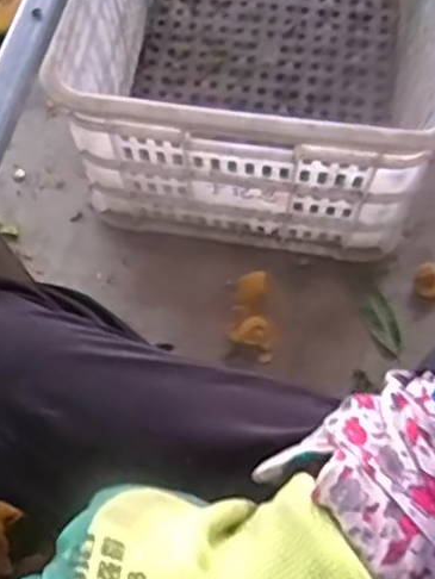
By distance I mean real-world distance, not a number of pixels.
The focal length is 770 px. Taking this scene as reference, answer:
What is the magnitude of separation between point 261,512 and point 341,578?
40 mm

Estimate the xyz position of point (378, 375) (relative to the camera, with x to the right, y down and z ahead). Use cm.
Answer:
(17.8, 9.4, 88.6)

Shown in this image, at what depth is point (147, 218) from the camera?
3.087 ft

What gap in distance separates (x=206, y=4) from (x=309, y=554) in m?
0.86

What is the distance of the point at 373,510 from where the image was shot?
0.26 metres

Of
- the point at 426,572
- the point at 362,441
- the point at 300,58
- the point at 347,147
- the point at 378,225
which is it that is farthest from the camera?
the point at 300,58

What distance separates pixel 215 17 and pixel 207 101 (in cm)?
13.4

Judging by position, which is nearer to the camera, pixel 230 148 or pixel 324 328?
pixel 230 148

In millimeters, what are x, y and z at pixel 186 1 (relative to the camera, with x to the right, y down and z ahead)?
(-41, -385, 995)

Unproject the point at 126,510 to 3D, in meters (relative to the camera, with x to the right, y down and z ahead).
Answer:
(-0.032, 0.076, 0.278)

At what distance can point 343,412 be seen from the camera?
0.31 metres

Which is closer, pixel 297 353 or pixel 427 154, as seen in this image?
pixel 427 154

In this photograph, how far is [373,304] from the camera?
889 mm

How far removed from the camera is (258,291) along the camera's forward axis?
2.794 ft

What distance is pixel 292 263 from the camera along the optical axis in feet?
2.94

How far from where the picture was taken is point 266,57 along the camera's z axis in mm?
951

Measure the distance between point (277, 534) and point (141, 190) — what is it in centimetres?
58.5

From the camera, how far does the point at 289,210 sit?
0.80 m

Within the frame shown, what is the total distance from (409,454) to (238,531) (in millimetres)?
68

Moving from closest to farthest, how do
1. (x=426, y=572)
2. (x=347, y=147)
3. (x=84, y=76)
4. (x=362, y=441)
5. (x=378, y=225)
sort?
1. (x=426, y=572)
2. (x=362, y=441)
3. (x=347, y=147)
4. (x=84, y=76)
5. (x=378, y=225)

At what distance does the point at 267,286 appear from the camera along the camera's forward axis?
853 millimetres

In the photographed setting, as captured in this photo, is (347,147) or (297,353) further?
(297,353)

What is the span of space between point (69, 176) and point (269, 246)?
25.7 centimetres
